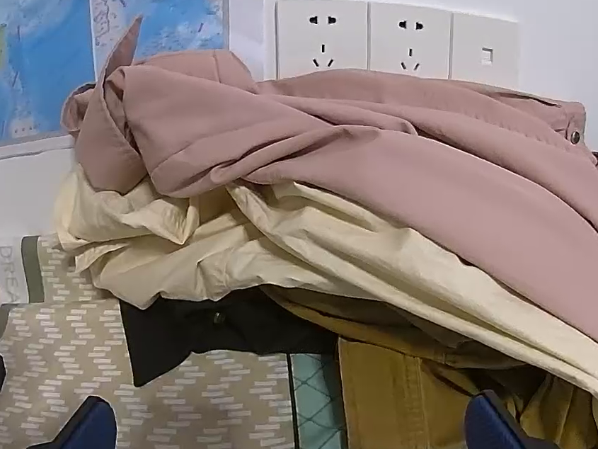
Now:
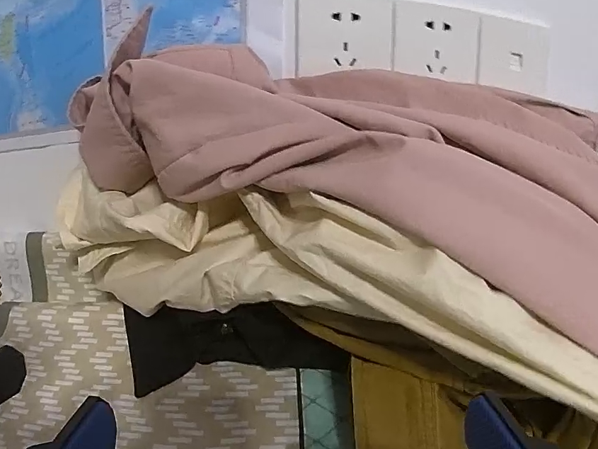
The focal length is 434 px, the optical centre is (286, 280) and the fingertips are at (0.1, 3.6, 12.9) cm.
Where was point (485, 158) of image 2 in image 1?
[458, 147]
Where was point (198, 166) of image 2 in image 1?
[188, 163]
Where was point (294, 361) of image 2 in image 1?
[285, 345]
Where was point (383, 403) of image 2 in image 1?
[370, 380]
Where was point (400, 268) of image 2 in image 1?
[379, 248]
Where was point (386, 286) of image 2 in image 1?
[367, 265]
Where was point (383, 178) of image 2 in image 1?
[361, 167]
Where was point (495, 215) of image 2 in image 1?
[466, 198]
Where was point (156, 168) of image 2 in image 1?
[148, 167]
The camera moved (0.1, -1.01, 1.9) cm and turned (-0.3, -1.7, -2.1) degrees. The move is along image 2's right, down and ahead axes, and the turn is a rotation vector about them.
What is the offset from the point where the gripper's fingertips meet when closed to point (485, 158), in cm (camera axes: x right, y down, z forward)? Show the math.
In image 1: (458, 147)
Lens distortion: too large to triangulate
Depth by eye: about 22.6 cm
Right of the camera: about 11.6 cm
Down from the camera: about -7.1 cm
From the fingertips = (right, down, depth) - fingertips = (11.6, -7.1, 22.6) - (0.1, 3.6, 12.9) = (11.5, -10.7, 9.7) cm
Between the fingers? no
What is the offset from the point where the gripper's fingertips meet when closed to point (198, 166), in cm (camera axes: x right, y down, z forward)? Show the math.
In image 1: (188, 163)
Lens distortion: too large to triangulate
Depth by eye: about 24.2 cm
Right of the camera: about -5.1 cm
Down from the camera: about -6.6 cm
From the fingertips = (right, down, depth) - fingertips = (-5.1, -6.6, 24.2) - (0.1, 3.6, 12.9) = (-5.2, -10.2, 11.3) cm
Between the fingers? no
